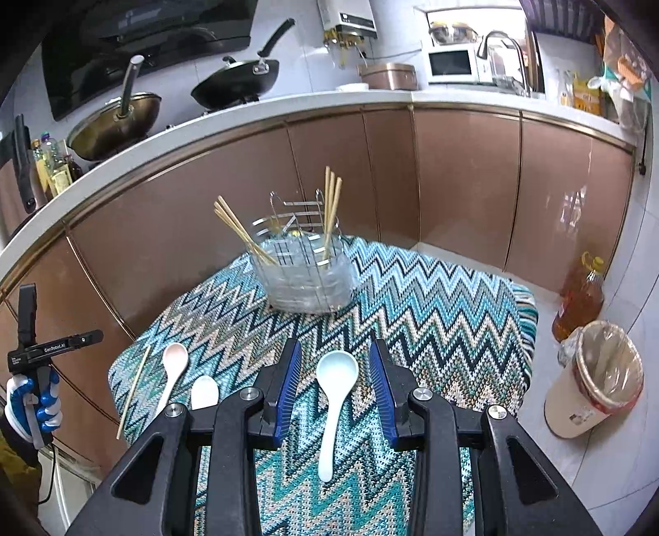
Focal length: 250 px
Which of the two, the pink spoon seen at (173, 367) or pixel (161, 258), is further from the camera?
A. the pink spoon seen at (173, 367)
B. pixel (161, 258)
B.
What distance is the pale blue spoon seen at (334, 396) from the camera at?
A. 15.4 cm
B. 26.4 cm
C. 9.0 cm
B.
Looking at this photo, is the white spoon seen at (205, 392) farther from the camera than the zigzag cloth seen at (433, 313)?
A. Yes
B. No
B.
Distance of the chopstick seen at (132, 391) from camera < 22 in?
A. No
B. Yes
B.
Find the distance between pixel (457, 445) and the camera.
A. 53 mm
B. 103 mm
A.
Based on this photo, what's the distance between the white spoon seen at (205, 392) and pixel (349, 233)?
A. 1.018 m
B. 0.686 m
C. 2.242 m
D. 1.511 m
B.
